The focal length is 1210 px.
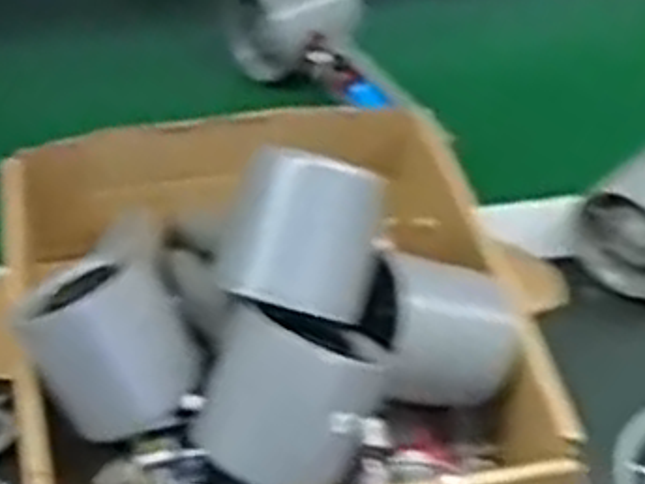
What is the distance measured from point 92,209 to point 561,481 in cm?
23.5

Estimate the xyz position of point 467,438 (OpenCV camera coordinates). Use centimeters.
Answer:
(5.8, 8.0, 50.9)

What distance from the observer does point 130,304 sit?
17.09 inches

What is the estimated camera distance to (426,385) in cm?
45.8

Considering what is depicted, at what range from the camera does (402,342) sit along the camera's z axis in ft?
1.472

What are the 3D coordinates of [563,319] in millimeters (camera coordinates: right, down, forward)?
(108, 36, 579)

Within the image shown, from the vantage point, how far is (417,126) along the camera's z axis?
556mm

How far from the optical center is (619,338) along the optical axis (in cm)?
58.2

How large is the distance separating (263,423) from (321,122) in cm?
18.6

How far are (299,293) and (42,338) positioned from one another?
9.5 centimetres

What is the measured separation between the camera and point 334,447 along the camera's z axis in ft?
1.405

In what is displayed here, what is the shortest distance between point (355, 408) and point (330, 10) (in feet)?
1.030

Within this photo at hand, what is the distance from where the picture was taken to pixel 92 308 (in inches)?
16.71

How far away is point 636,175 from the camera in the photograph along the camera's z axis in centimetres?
57.6

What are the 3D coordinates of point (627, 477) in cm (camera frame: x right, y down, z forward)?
(10.7, 8.4, 45.2)

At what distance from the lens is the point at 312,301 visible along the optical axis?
45.0cm
